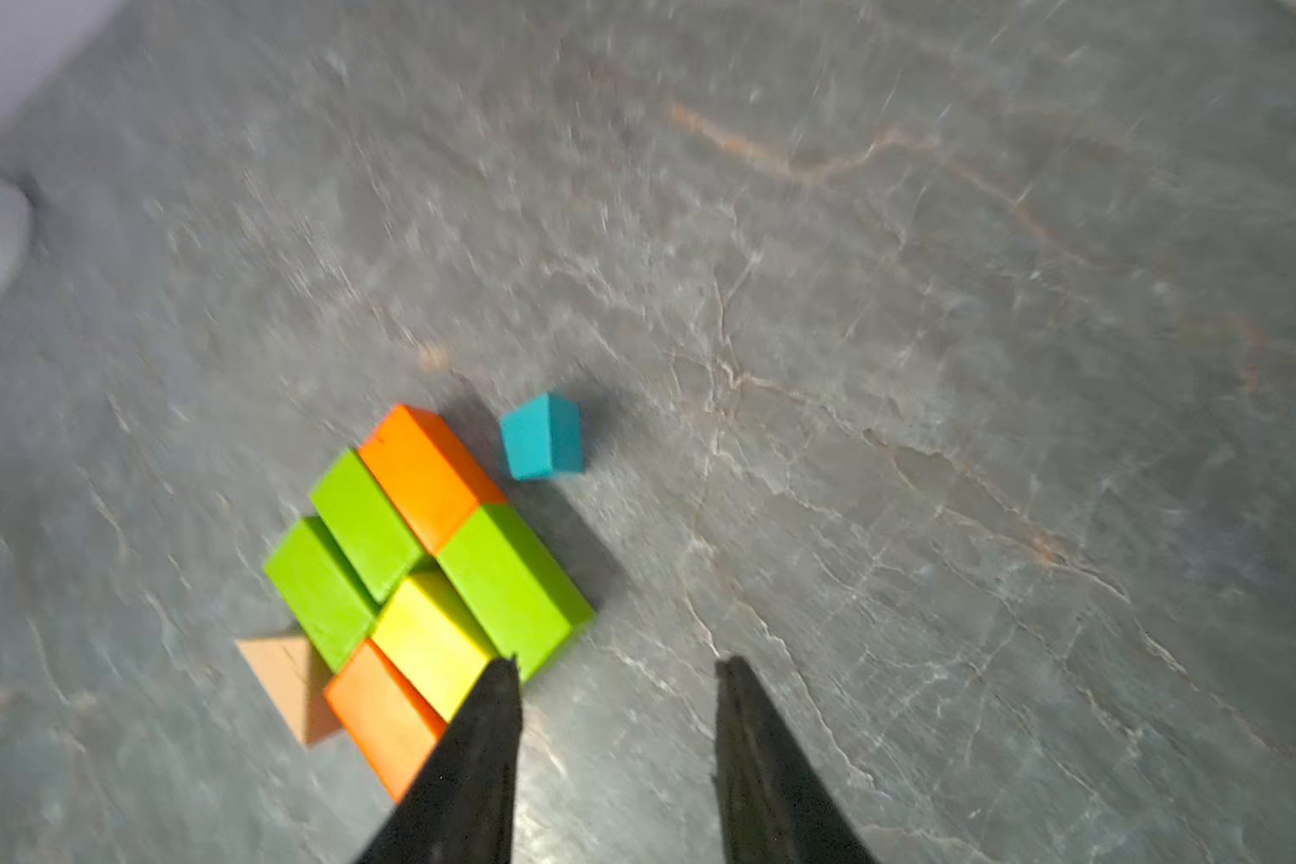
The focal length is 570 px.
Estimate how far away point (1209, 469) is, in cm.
19.9
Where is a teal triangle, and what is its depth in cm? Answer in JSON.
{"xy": [540, 436], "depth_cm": 24.0}
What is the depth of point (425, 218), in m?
0.316
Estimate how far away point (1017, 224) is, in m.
0.232
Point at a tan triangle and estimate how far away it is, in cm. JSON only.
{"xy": [284, 683], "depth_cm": 24.8}
